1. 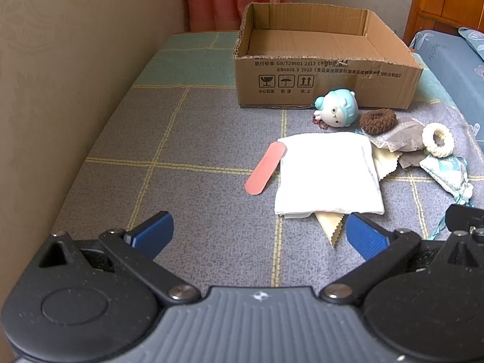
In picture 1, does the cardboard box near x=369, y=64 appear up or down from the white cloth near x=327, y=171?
up
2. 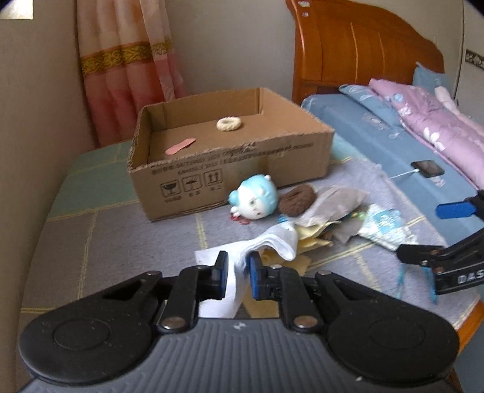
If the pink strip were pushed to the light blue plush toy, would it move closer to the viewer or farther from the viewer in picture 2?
closer
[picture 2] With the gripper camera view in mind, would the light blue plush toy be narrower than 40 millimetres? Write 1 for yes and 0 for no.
0
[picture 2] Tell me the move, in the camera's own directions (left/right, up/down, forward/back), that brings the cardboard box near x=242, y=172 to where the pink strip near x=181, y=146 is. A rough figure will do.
98 millimetres to the left, 59 millimetres up, 100 millimetres forward
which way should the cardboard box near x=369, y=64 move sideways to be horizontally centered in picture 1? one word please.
left
